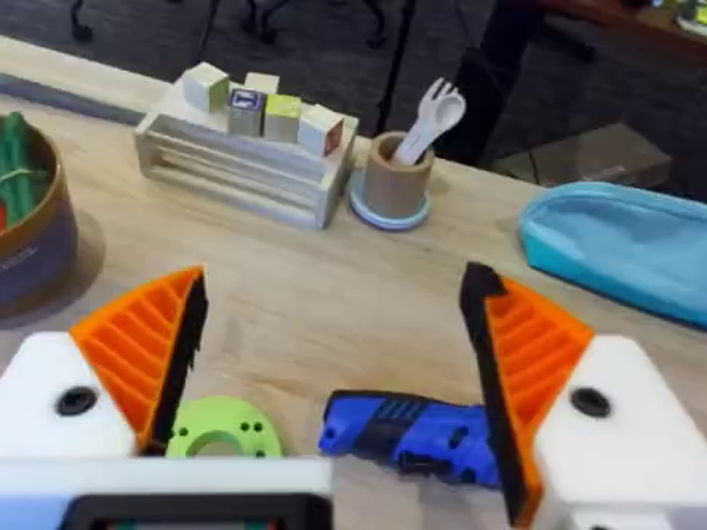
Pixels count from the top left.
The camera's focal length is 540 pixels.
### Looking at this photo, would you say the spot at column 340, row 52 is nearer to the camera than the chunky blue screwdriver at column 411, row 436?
No.

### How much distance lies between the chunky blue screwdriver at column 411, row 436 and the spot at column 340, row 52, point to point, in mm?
roughly 2144 mm

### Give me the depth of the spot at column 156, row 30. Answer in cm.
That's 213.0 cm.

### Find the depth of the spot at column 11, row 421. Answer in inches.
Close to 4.2 in.

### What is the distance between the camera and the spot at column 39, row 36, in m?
Its depth is about 1.986 m.

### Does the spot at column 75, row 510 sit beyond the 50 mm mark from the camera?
Yes.

